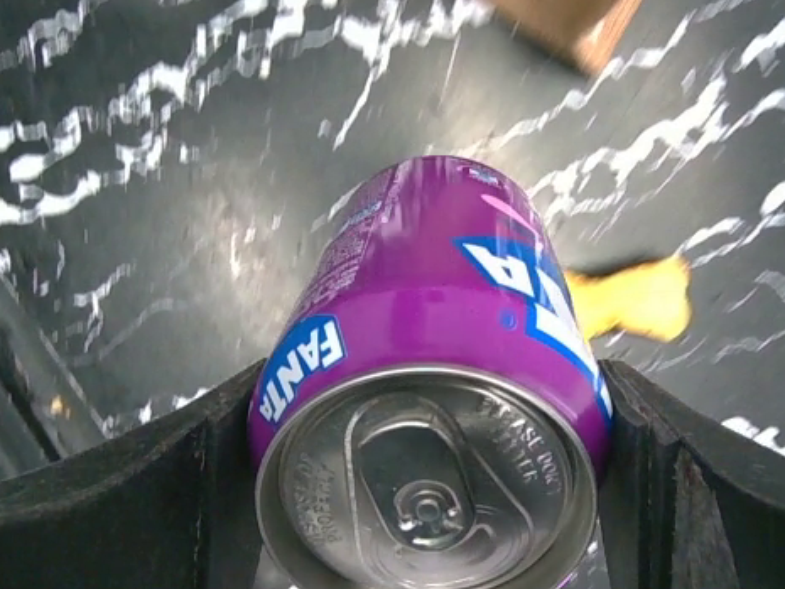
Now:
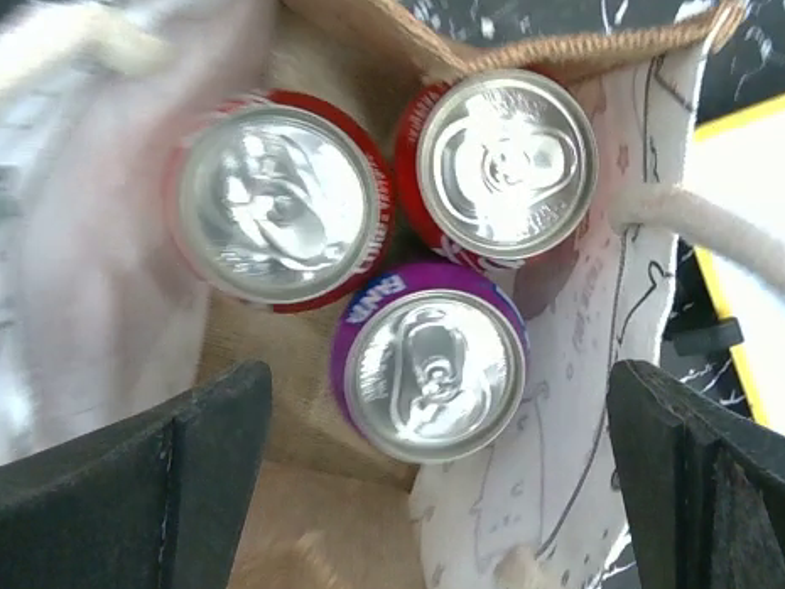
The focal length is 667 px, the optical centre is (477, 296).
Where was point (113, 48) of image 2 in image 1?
out of view
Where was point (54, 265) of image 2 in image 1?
out of view
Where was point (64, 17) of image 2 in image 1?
out of view
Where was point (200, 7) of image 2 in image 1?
out of view
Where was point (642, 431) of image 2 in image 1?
on the gripper
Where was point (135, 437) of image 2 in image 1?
on the gripper
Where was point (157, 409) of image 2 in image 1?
on the gripper
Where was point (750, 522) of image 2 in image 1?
on the gripper
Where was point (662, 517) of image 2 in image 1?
on the gripper
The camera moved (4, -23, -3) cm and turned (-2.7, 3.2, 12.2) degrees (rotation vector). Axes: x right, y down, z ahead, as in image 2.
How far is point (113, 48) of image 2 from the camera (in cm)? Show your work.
Match in image 1: out of view, so can't triangulate
Depth by eye ~ 13.9 cm
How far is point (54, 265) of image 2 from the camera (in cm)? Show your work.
Match in image 1: out of view, so can't triangulate
Depth by eye ~ 18.5 cm
